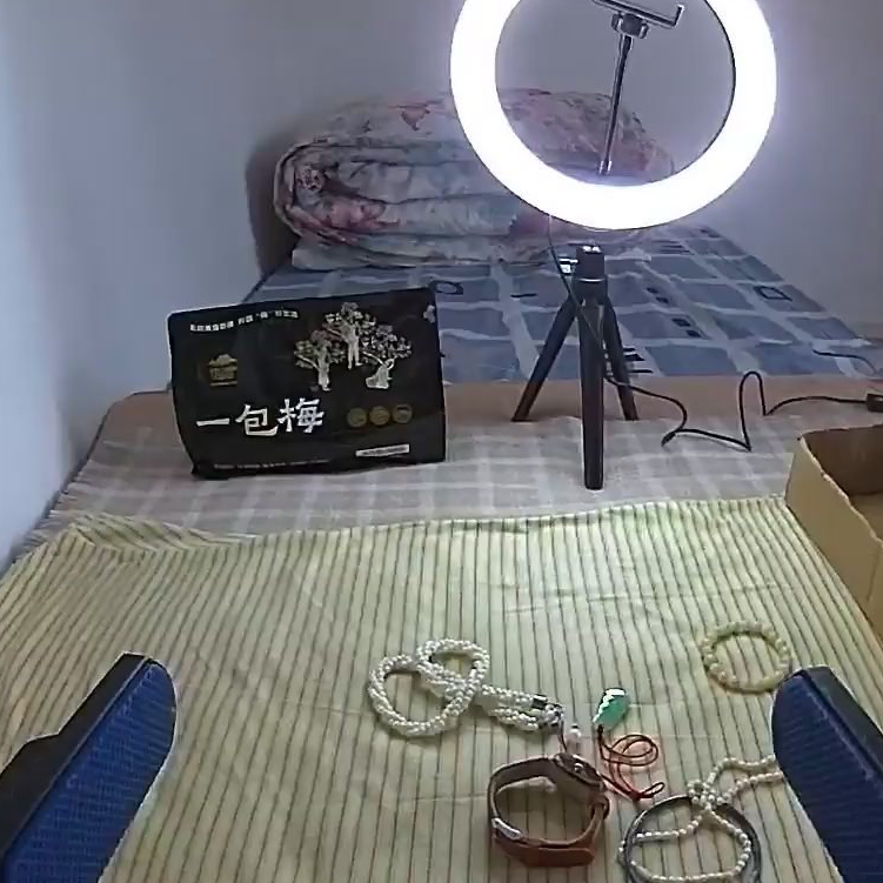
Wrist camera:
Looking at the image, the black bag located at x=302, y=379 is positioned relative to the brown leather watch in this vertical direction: up.
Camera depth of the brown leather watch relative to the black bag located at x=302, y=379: closer.
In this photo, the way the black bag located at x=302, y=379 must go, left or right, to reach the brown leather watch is right.
